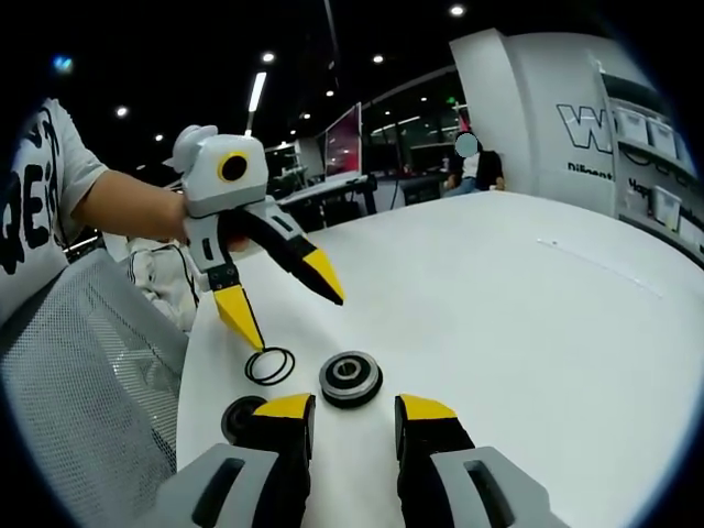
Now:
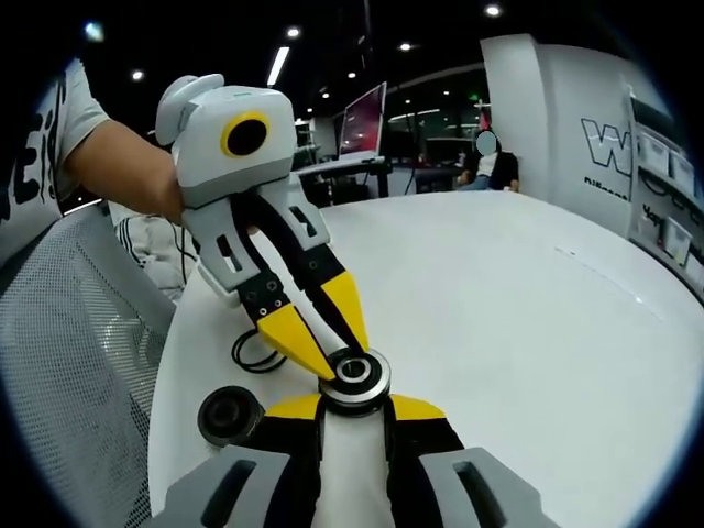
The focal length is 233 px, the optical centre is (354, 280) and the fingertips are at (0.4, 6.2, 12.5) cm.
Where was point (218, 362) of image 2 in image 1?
[232, 378]
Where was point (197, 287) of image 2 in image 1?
[206, 310]
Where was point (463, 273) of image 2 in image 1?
[446, 277]
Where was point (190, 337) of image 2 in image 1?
[205, 358]
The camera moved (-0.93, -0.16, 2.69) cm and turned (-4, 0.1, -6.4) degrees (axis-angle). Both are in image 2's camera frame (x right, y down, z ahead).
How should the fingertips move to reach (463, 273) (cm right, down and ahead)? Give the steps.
In image 1: (446, 277)
Lens distortion: too large to triangulate
Depth by eye ≈ 24.6 cm
Right of the camera ≈ 12.5 cm
Down from the camera ≈ -0.8 cm
Offset = (right, down, depth) - fingertips = (12.5, -0.8, 24.6) - (0.4, 6.2, 12.5) = (12.1, -7.0, 12.1) cm
If I closed now, would that point be between the fingertips? no
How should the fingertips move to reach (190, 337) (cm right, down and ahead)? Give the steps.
In image 1: (205, 358)
Lens distortion: too large to triangulate
Depth by eye ≈ 18.1 cm
Right of the camera ≈ -15.9 cm
Down from the camera ≈ 5.5 cm
Offset = (right, down, depth) - fingertips = (-15.9, 5.5, 18.1) - (0.4, 6.2, 12.5) = (-16.3, -0.7, 5.6) cm
If I closed now, would that point be between the fingertips? no
